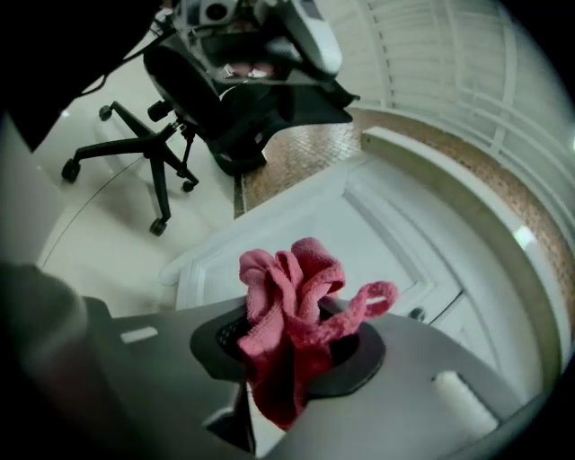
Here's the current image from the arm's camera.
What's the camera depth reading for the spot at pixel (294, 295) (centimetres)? roughly 8.3 centimeters
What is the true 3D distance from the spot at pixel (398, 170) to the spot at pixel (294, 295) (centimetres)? roughly 30.8 centimeters
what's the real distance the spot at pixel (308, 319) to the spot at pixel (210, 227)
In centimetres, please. roughly 88.4 centimeters
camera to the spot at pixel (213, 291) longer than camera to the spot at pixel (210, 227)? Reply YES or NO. NO
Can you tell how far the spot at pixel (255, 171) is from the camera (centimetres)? roughly 164.5 centimeters
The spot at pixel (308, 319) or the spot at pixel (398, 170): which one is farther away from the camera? the spot at pixel (398, 170)
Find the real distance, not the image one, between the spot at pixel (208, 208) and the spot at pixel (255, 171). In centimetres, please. roughly 98.5 centimeters
